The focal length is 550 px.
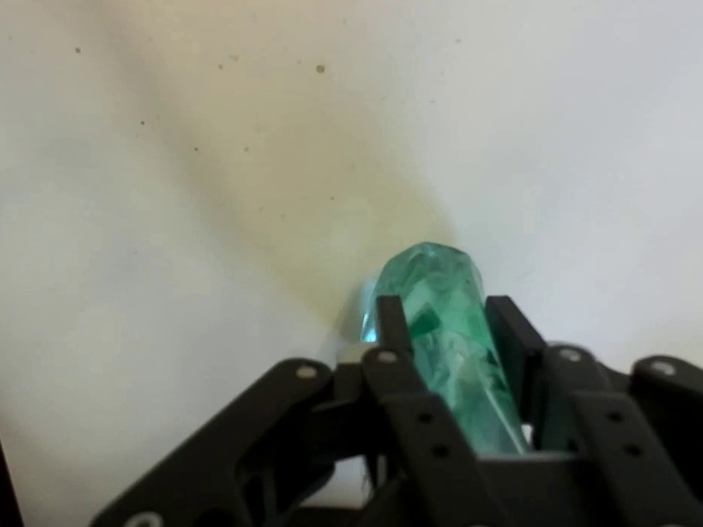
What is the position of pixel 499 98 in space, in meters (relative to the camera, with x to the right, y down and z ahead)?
(0.048, -0.054, 0.180)

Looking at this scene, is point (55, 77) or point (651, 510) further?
point (55, 77)

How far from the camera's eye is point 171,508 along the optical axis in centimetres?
8.2

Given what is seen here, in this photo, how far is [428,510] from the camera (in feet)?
0.24

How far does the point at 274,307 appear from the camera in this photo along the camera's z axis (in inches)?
8.84

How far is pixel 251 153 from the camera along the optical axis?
190 mm

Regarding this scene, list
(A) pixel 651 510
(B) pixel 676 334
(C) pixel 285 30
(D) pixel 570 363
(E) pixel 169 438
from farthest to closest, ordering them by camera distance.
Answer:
(E) pixel 169 438 > (B) pixel 676 334 > (C) pixel 285 30 > (D) pixel 570 363 > (A) pixel 651 510

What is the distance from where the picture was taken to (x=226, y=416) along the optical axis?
0.341 ft

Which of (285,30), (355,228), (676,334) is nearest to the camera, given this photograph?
(285,30)

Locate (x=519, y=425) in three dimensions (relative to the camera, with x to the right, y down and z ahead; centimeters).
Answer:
(4.2, 4.1, 13.9)

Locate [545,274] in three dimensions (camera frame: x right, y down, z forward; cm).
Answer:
(7.5, 0.4, 21.5)

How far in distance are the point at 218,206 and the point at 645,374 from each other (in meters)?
0.15

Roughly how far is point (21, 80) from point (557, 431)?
0.19m

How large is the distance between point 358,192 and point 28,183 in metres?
0.12

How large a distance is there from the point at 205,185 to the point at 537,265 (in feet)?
0.42

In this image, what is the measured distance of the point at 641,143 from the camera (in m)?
0.19

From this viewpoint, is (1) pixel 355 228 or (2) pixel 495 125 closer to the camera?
(2) pixel 495 125

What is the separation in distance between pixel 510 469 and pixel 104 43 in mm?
167

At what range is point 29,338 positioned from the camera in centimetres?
23.4

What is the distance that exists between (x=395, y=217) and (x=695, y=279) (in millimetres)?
120

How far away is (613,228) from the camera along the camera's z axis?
204 mm

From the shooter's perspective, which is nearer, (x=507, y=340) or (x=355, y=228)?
(x=507, y=340)

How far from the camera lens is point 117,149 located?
19.0 cm
